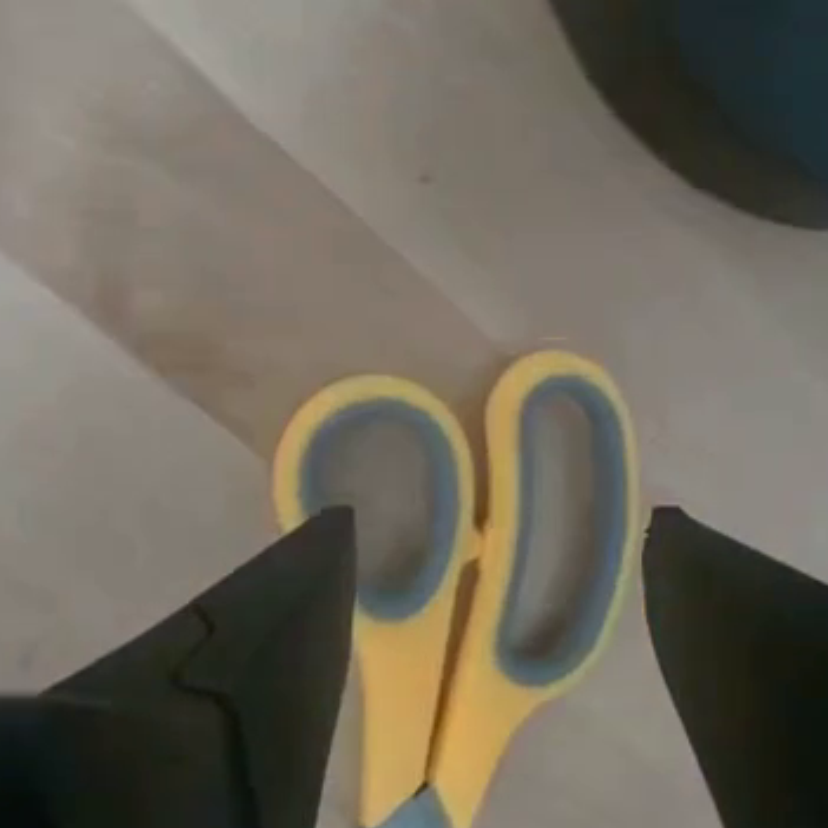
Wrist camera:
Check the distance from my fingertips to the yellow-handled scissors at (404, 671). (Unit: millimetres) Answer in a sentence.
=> The gap between the jaw tips and the yellow-handled scissors at (404, 671) is about 49 millimeters.
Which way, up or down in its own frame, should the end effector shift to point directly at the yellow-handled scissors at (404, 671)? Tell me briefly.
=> You'd move down.
